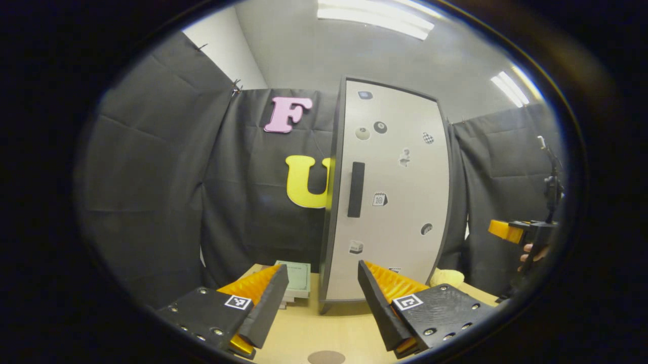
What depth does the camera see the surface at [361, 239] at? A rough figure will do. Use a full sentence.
The distance between the lens and the surface at [361, 239] is 393 mm.
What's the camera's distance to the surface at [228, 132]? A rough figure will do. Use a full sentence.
The surface at [228, 132] is at a depth of 874 mm.
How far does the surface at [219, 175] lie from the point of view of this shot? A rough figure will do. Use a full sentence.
The distance from the camera to the surface at [219, 175] is 842 mm.
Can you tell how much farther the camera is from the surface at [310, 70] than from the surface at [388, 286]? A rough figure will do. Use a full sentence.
The extra depth of the surface at [310, 70] over the surface at [388, 286] is 1846 mm.
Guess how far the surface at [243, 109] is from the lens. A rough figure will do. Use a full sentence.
The camera sees the surface at [243, 109] at a depth of 939 mm.
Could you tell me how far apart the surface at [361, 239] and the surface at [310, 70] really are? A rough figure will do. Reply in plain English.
Straight-line distance, the surface at [361, 239] to the surface at [310, 70]: 2717 mm.
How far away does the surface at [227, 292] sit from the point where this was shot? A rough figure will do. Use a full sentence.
The distance between the camera and the surface at [227, 292] comes out to 74 mm.
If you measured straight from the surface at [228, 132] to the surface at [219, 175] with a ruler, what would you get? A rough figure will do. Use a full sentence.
The surface at [219, 175] lies at a distance from the surface at [228, 132] of about 329 mm.
